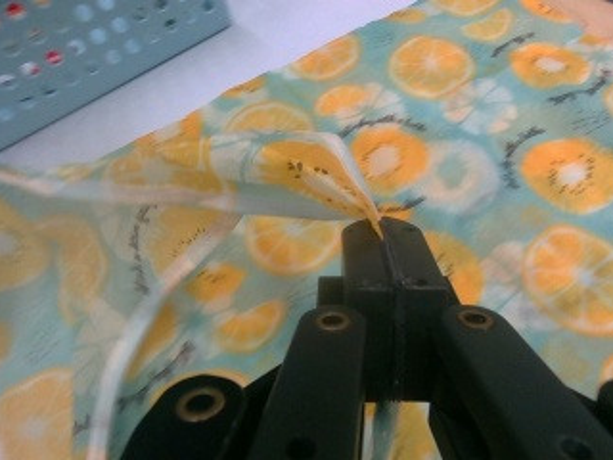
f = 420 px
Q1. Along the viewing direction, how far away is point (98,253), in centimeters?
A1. 21.7 centimeters.

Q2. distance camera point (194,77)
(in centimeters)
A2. 28.9 centimeters.

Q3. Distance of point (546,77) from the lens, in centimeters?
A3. 22.8 centimeters.

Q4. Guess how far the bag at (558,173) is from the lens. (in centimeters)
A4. 19.7 centimeters.

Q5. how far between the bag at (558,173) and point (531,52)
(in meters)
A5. 0.090 meters.

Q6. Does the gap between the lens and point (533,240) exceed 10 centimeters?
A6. Yes.

